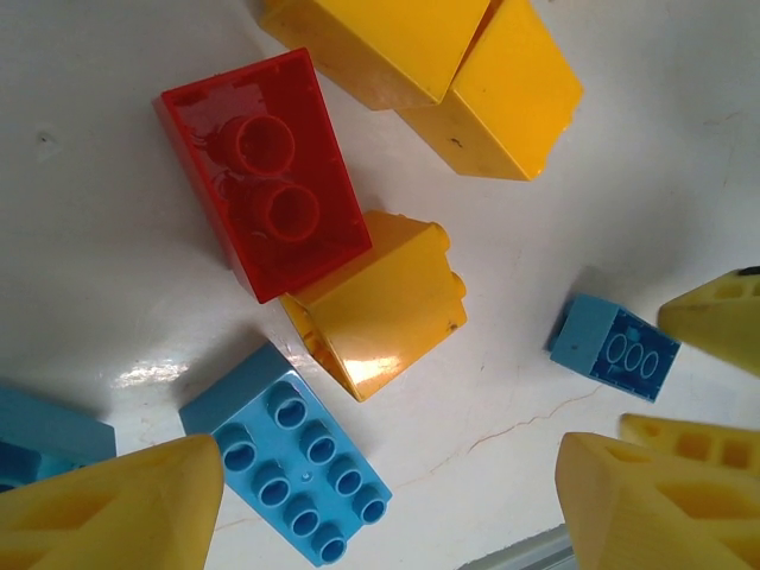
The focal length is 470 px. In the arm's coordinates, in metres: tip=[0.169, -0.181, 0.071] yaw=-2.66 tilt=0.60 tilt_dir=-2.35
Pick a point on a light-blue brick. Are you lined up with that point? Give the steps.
Light-blue brick: pixel (291, 469)
Spot straight below the gripper: (309, 383)
Error right in the image ≈ -0.007 m
Error up in the image ≈ -0.024 m
Image right, in the arm's axes = (cos(yaw), sin(yaw)) = (cos(-2.66), sin(-2.66)) = (-0.886, -0.463)
Image up, in the arm's axes = (-sin(yaw), cos(yaw)) = (0.463, -0.886)
Move = error right × image right + error up × image up = -0.007 × (-0.886, -0.463) + (-0.024) × (0.463, -0.886) = (-0.005, 0.025) m
Target = tip + move = (0.169, -0.181) + (-0.005, 0.025) = (0.164, -0.156) m
Length of the move = √((-0.005)² + 0.025²) = 0.025 m
Lined up (within 0.02 m)? 0.025 ≥ 0.02, so no
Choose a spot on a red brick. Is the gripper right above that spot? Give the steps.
Red brick: pixel (264, 178)
Spot straight below the gripper: (309, 383)
Error right in the image ≈ -0.009 m
Error up in the image ≈ 0.054 m
Image right, in the arm's axes = (cos(yaw), sin(yaw)) = (cos(-2.66), sin(-2.66)) = (-0.886, -0.463)
Image up, in the arm's axes = (-sin(yaw), cos(yaw)) = (0.463, -0.886)
Move = error right × image right + error up × image up = -0.009 × (-0.886, -0.463) + 0.054 × (0.463, -0.886) = (0.033, -0.044) m
Target = tip + move = (0.169, -0.181) + (0.033, -0.044) = (0.202, -0.225) m
Length of the move = √(0.033² + (-0.044)²) = 0.055 m
Lined up (within 0.02 m)? 0.055 ≥ 0.02, so no
